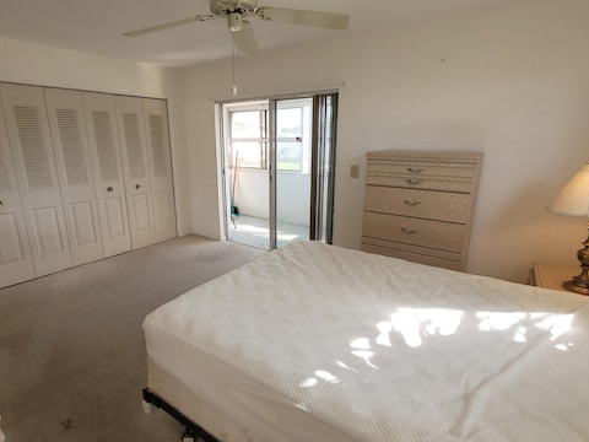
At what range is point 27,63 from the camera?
2871mm

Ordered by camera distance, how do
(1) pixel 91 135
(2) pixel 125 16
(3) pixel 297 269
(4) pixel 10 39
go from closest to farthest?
(3) pixel 297 269
(2) pixel 125 16
(4) pixel 10 39
(1) pixel 91 135

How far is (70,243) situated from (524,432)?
160 inches

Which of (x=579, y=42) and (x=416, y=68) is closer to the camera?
(x=579, y=42)

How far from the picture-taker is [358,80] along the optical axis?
3049 mm

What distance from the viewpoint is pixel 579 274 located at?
2090 millimetres

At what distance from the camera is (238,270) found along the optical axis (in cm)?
188

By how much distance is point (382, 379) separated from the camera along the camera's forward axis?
3.48 feet

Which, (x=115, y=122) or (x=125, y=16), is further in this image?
(x=115, y=122)

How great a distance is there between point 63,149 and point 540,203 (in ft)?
14.5

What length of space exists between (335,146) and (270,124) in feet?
2.95

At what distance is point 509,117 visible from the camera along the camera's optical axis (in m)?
2.50

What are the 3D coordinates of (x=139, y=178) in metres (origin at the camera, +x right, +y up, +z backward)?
(-2.04, 0.55, -4.00)

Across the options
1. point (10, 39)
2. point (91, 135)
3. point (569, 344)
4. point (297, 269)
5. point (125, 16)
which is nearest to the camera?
point (569, 344)

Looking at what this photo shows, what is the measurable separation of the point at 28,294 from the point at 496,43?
454 cm

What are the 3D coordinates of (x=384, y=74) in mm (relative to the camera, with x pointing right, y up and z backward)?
(803, 1326, -2920)

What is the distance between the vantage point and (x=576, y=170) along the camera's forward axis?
7.74 feet

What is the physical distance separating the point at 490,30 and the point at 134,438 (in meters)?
3.49

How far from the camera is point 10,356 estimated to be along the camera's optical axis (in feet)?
6.71

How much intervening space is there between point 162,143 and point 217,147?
0.76m

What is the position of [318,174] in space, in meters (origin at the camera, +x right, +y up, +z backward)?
(0.25, 0.52, -3.58)

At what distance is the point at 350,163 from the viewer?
128 inches
